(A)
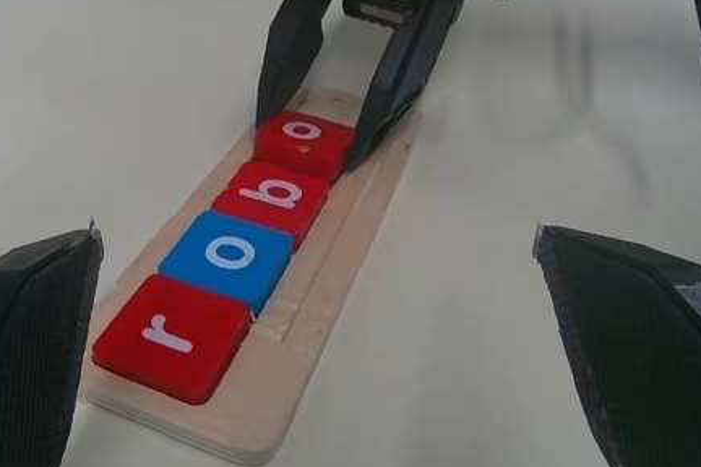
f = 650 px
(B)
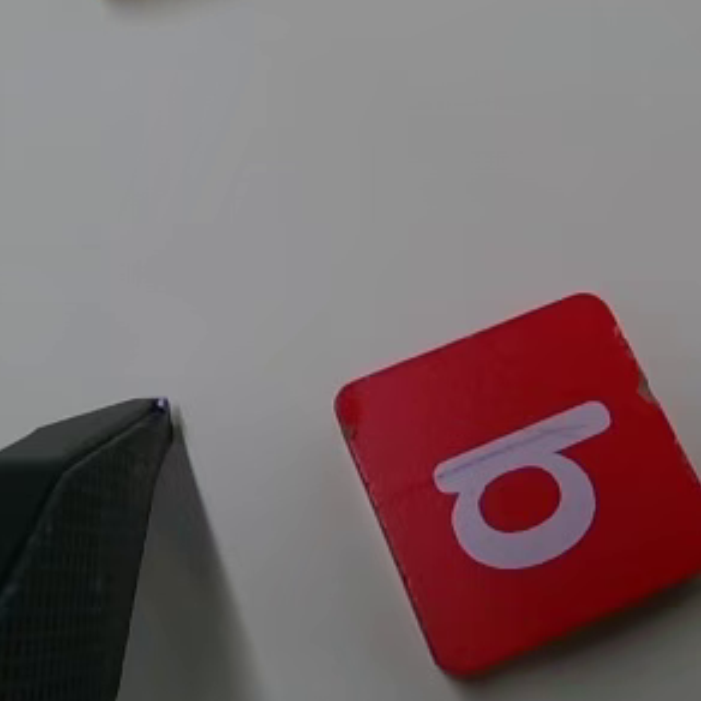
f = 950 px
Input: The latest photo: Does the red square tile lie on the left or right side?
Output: Right.
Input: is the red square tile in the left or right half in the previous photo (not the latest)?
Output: Left.
